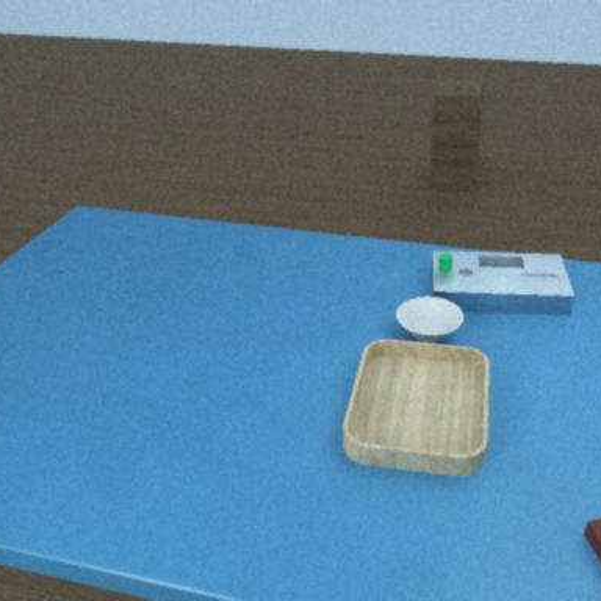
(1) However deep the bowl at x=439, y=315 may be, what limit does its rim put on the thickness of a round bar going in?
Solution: about 8 cm
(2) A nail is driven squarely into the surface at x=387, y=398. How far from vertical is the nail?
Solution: about 0 deg
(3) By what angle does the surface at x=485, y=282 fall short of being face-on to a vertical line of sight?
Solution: about 0 deg
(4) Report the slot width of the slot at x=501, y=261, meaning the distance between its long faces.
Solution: about 3 cm
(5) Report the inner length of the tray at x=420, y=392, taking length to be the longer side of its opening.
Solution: about 17 cm
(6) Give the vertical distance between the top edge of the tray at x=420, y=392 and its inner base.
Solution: about 2 cm
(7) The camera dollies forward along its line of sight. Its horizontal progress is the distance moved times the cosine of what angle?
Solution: about 33 deg
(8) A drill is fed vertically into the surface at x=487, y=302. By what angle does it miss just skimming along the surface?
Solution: about 0 deg
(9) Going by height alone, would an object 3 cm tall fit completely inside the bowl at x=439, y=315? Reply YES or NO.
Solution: NO
